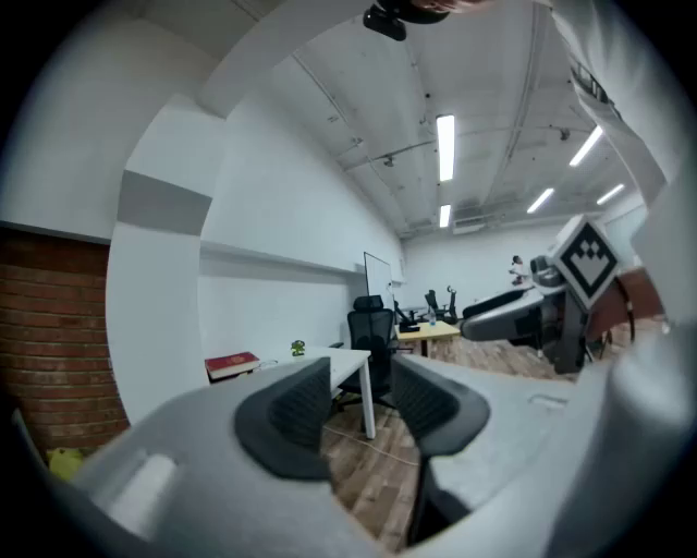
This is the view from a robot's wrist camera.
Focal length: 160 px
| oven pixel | no oven in view |
| table in view | true |
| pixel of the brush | brush not visible |
